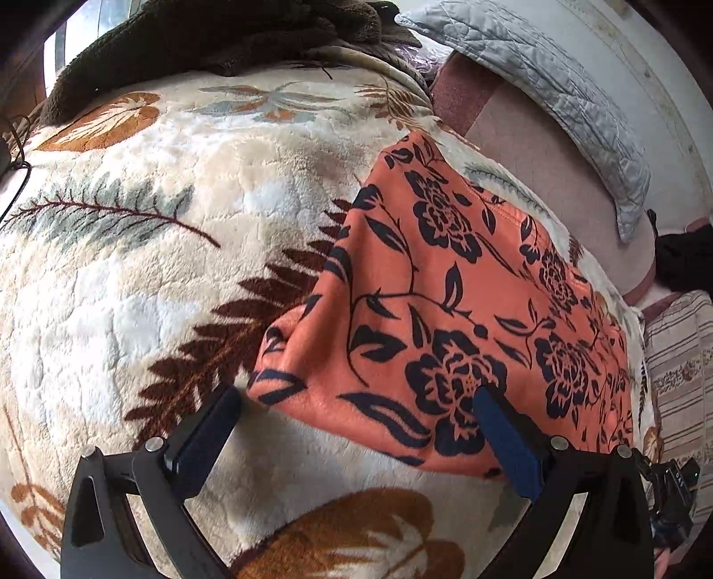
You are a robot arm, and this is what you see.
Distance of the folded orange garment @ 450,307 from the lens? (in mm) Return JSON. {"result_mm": 153}
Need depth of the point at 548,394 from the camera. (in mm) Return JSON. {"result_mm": 144}
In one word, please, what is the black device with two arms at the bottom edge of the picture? Gripper
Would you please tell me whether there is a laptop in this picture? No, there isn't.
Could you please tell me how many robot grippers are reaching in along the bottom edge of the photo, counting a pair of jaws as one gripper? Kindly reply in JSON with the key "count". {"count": 1}
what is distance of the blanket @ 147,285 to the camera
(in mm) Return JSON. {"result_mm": 105}
